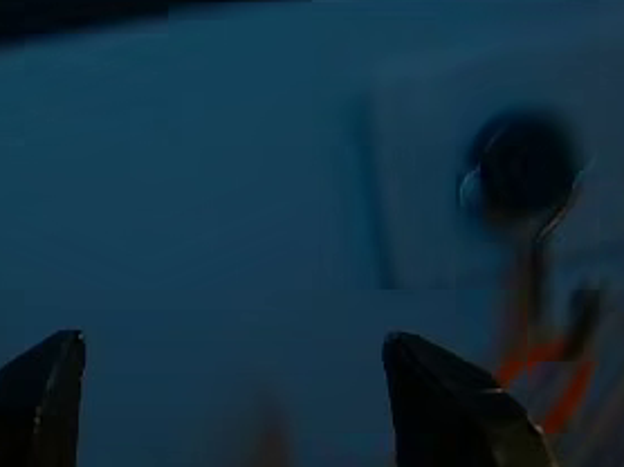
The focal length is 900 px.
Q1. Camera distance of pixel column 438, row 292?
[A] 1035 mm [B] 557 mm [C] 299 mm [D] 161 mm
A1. D

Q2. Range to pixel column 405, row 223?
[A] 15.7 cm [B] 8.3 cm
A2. A

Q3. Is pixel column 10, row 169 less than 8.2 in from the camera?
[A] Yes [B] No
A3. A

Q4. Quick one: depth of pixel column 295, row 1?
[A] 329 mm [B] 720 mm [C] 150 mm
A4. C

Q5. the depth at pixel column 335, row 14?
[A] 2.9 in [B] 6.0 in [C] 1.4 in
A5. B

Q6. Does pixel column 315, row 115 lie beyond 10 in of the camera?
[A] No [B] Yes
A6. A

